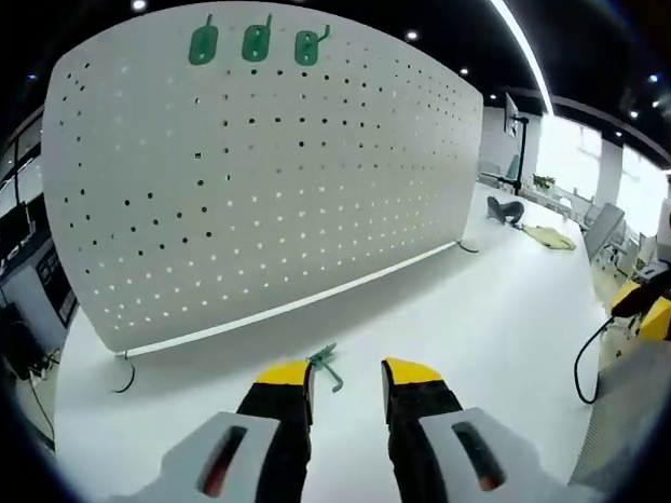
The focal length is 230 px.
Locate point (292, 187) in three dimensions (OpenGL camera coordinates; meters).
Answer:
(-0.045, 0.067, -0.229)

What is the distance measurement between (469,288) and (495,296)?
0.052 meters

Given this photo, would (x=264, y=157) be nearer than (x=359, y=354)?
Yes

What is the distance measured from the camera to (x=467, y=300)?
12.23 inches

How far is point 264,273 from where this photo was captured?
0.253m

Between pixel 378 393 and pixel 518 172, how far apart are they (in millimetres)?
2174

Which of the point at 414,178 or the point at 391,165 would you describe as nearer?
the point at 391,165

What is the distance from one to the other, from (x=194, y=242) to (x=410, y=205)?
12.01 inches

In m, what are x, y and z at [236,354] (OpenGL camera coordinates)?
(-0.112, -0.115, -0.221)

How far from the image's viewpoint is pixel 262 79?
0.160m

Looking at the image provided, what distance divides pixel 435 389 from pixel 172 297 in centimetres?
25.1

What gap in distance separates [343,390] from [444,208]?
14.64 inches

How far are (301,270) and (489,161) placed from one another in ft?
17.134

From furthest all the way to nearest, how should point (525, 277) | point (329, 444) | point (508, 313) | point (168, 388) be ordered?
1. point (525, 277)
2. point (508, 313)
3. point (168, 388)
4. point (329, 444)

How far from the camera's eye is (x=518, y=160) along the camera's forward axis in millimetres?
1400

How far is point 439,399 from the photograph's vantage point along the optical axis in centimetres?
6.0

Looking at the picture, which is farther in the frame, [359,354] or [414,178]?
[414,178]

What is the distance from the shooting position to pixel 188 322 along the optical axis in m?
0.218

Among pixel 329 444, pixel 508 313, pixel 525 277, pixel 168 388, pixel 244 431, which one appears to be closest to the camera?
pixel 244 431

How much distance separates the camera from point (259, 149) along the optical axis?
0.633ft

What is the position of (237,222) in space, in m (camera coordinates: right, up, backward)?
(-0.098, 0.029, -0.213)

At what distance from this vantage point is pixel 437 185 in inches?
14.31

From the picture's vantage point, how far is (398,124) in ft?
0.870
